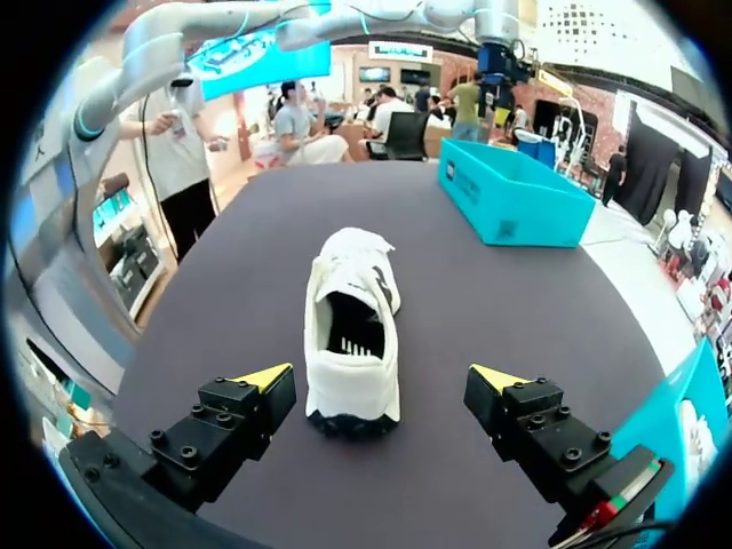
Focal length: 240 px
### Is it the surface at [546, 391] or the surface at [299, 238] that's closer to the camera?
the surface at [546, 391]

### Which one is deeper in the image, the surface at [280, 447] or the surface at [232, 360]?
the surface at [232, 360]

### Which one is more in the foreground, the surface at [239, 157] or the surface at [337, 347]?
the surface at [337, 347]

### How far into the scene is the surface at [273, 177], counting from the camera in cm?
73.2cm

### Judging from the image, how far is the surface at [337, 347] from the surface at [280, 447] in cm?
12.4cm

